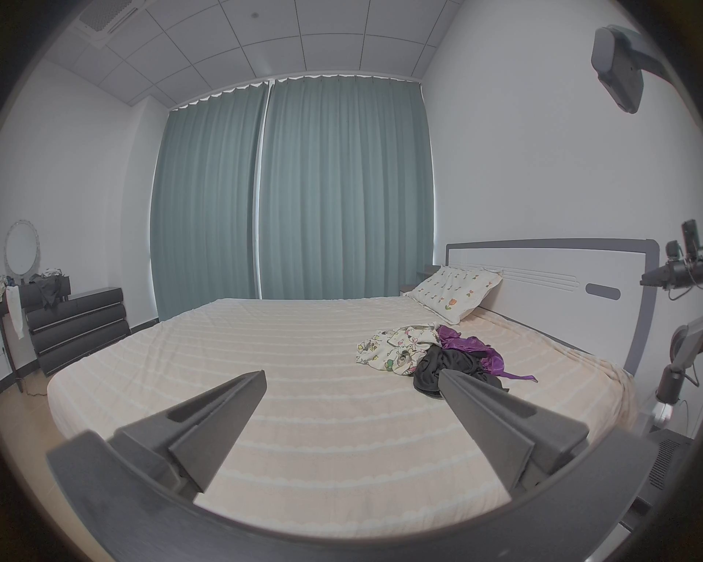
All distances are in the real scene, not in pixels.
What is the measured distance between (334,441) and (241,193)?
2118 mm

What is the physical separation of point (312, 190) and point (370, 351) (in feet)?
5.320

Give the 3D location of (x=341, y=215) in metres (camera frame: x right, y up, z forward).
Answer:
(-0.091, 0.630, 1.768)

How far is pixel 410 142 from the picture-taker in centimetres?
168.1

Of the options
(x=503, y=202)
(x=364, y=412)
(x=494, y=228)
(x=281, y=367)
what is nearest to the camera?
(x=364, y=412)

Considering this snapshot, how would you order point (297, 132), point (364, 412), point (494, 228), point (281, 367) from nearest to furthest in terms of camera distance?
point (364, 412)
point (281, 367)
point (494, 228)
point (297, 132)

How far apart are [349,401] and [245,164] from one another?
87.05 inches

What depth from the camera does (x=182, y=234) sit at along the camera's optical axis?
168.3 cm

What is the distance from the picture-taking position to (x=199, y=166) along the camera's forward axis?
1.577m

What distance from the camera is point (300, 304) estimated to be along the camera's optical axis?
1.361 meters

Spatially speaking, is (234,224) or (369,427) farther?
(234,224)

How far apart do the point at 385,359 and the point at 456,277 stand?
36.14 inches

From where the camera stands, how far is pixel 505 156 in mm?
791

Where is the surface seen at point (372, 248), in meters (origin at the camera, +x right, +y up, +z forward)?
(0.207, 0.313, 1.835)

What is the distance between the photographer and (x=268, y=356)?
636mm

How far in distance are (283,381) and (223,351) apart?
333 millimetres

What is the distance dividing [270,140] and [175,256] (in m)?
1.685

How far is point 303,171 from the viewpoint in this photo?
1684mm

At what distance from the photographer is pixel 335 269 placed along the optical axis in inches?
72.50

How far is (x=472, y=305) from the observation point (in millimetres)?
916

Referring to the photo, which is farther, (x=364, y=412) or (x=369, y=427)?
(x=364, y=412)

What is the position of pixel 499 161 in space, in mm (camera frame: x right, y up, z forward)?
(902, 727, 849)
